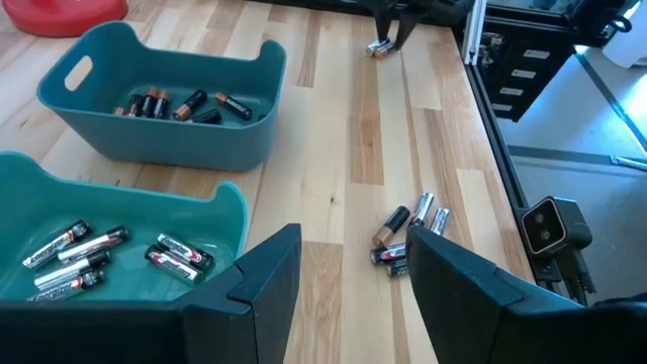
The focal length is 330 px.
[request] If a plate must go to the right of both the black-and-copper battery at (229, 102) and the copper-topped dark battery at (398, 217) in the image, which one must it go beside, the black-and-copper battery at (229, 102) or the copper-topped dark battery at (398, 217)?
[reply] the copper-topped dark battery
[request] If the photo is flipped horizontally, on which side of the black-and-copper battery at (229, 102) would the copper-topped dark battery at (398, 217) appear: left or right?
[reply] left
